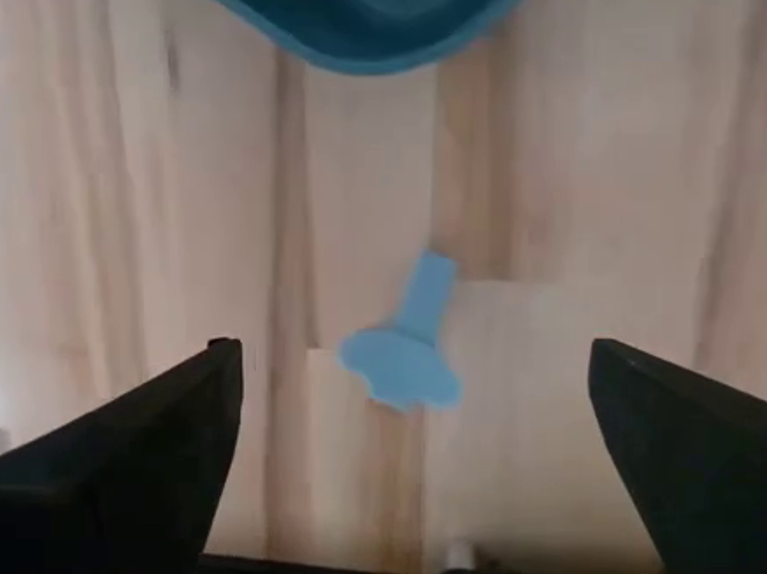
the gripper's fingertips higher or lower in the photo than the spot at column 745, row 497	higher
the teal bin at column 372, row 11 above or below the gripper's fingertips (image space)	above
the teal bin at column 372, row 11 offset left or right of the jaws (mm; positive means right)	-10
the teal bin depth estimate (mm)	177
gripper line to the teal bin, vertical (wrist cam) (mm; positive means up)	71
